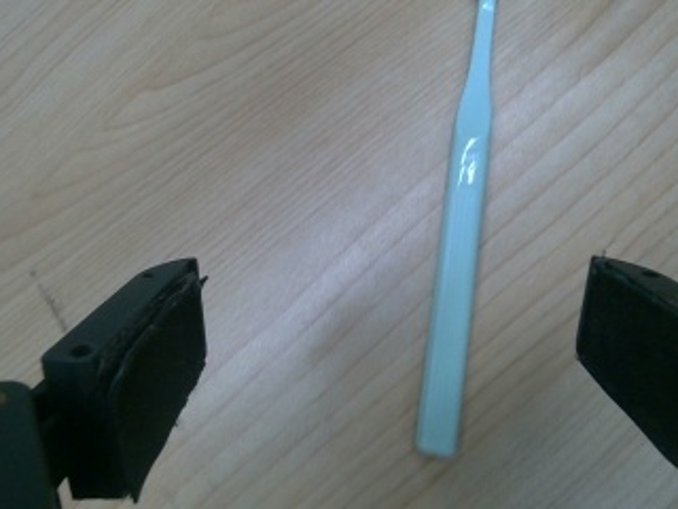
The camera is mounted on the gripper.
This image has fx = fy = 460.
pale handle position in the image	(460, 264)
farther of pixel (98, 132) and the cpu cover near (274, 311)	no cpu cover in this image
